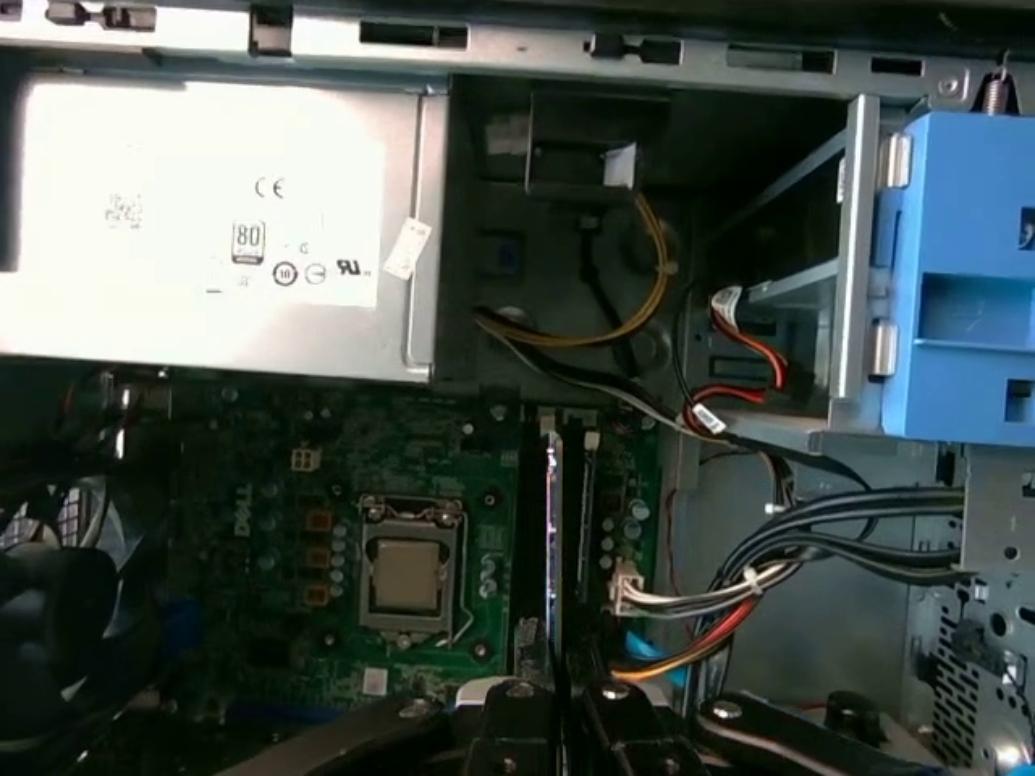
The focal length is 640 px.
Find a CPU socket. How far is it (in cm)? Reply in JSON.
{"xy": [411, 534], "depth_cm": 30.9}
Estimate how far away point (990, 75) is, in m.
0.159
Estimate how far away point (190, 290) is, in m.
0.170
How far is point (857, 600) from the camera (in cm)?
33.6
